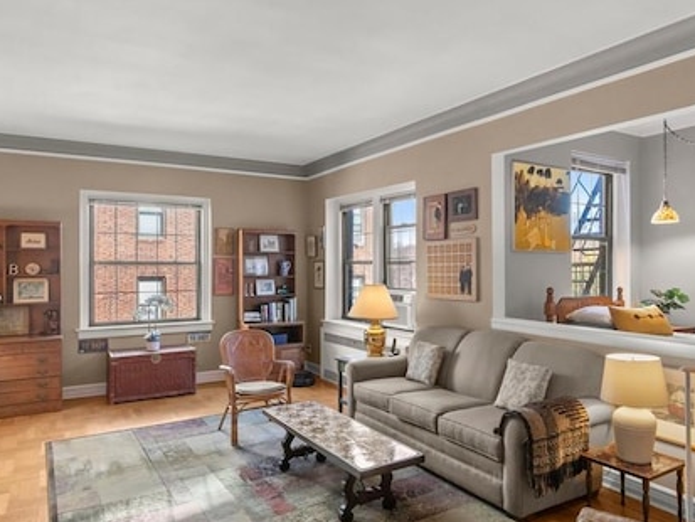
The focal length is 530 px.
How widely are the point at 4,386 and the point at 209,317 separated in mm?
2174

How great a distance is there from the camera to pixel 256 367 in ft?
16.9

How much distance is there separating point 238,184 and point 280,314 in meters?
1.73

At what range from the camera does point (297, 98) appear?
426cm

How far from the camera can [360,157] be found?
19.5 feet

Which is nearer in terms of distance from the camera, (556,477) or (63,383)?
(556,477)

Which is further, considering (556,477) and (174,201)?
(174,201)

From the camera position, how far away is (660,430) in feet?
10.6

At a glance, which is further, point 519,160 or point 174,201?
point 174,201

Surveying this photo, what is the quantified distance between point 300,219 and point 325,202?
24.7 inches

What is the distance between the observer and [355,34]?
3.06m

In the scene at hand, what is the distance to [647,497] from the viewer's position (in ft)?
9.07

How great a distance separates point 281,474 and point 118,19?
9.71ft

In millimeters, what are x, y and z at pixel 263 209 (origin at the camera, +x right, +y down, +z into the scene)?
(-1085, -671, 6944)

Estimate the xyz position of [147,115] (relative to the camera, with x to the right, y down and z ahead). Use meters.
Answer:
(-1.77, -1.29, 4.77)

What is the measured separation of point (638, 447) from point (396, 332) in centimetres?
288

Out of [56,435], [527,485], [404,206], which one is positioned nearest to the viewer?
[527,485]

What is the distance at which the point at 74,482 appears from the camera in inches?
141

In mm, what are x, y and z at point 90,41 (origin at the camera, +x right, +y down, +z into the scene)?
(-1508, -1292, 3172)

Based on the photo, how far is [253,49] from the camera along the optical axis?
3.29 meters

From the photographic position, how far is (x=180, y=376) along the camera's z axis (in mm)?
5926

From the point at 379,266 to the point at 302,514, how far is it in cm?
328

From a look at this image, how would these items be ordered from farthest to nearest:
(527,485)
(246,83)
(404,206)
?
(404,206) → (246,83) → (527,485)
